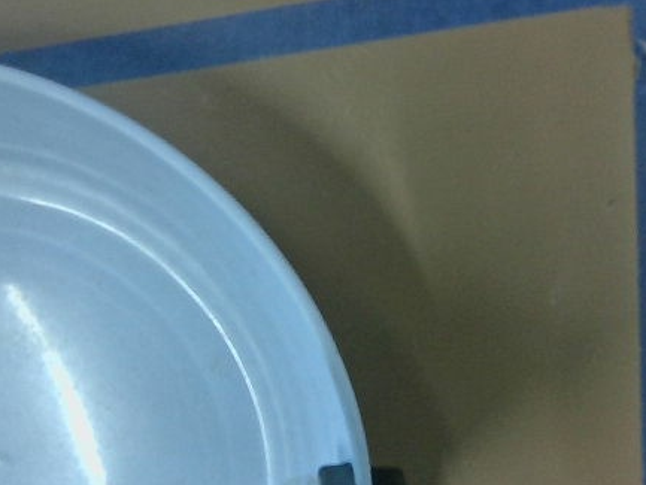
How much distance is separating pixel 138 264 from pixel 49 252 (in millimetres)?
21

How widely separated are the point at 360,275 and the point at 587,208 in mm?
51

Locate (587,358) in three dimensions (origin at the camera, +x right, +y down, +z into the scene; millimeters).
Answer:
(60, 26, 158)

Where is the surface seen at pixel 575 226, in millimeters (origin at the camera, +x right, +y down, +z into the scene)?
(55, -4, 152)

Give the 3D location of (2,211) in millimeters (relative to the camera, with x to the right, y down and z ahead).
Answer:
(-74, -7, 159)

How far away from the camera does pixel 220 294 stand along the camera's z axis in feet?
0.53

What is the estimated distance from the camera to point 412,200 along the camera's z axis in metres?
0.15

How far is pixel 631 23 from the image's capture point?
5.57 inches

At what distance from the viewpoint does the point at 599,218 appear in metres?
0.15

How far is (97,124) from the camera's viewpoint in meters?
0.16

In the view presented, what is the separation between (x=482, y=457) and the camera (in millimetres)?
166

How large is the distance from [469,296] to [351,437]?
0.04 metres

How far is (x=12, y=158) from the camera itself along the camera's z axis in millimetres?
159

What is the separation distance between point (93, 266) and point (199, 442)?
4.9 centimetres

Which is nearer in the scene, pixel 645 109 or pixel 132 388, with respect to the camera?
pixel 645 109

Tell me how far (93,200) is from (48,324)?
0.03 metres

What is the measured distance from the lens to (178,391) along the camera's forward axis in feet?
0.54

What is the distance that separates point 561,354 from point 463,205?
4.1 cm

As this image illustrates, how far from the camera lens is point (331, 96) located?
5.94 inches

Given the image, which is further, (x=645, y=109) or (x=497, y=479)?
(x=497, y=479)
